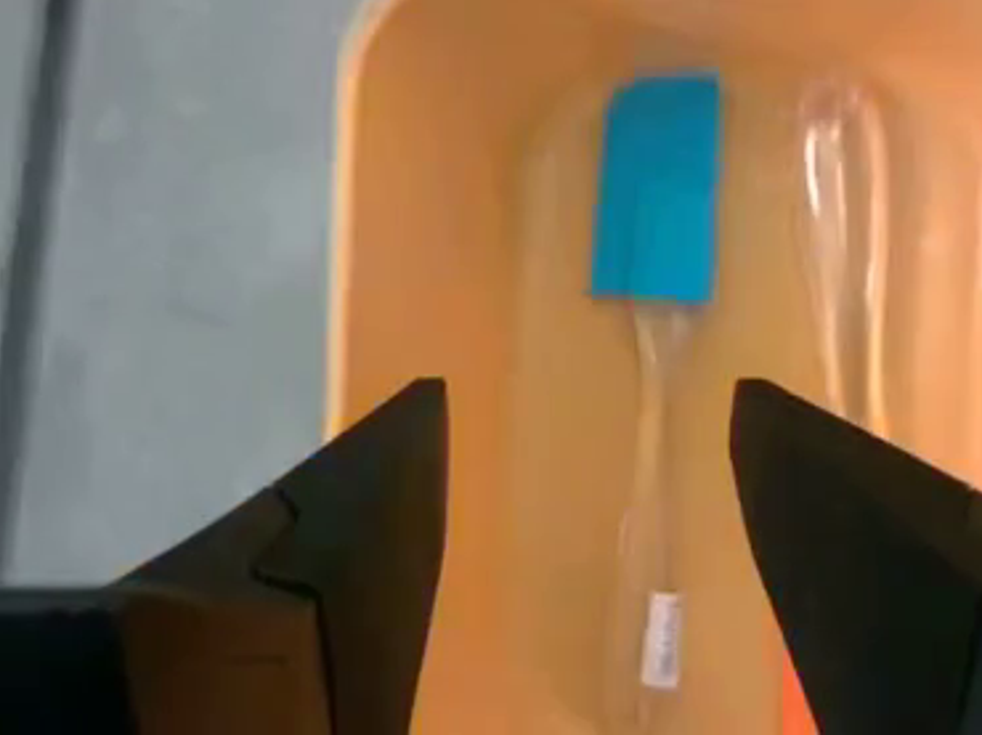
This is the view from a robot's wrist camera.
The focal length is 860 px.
wrist-cam vertical offset from the gripper axis to the orange tub near (455, 126) (millimeters) = 19 up
the blue spatula near (656, 184) distance along gripper axis (millimeters) = 119
the orange tub near (455, 126) left/right of gripper = left
the blue spatula near (656, 184) left-right relation to gripper = right
